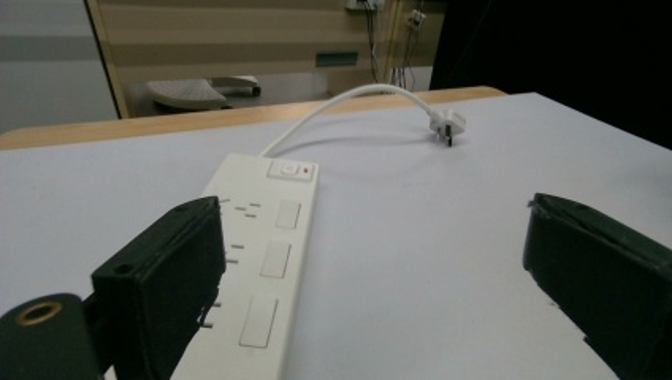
Prompt: How far off is the spot at (x=178, y=171) from whoever took this picture? Answer in a sentence.
Response: The spot at (x=178, y=171) lies at roughly 12.6 inches from the camera.

Prompt: Which is closest to the camera between the spot at (x=333, y=46) and the spot at (x=309, y=231)? Answer in a sentence.
Response: The spot at (x=333, y=46) and the spot at (x=309, y=231) differ in depth, and the closer of them is the spot at (x=309, y=231).

Prompt: How far away does the spot at (x=148, y=162) sit from the point where this was shot? Answer in a sentence.
Response: Along the camera's viewing axis, the spot at (x=148, y=162) is 12.9 inches out.

Prompt: Who's farther from the camera here, the spot at (x=198, y=65) or the spot at (x=544, y=312)? Answer in a sentence.
Response: Comparing the spot at (x=544, y=312) and the spot at (x=198, y=65), the more distant object is the spot at (x=198, y=65).

